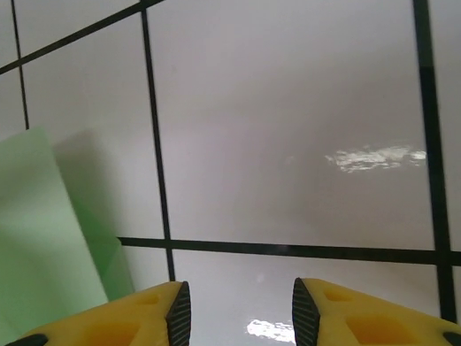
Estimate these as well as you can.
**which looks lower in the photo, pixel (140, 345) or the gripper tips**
pixel (140, 345)

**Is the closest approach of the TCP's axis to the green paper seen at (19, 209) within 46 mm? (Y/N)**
N

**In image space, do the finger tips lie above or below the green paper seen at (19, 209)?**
below

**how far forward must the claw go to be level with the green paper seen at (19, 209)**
62 mm

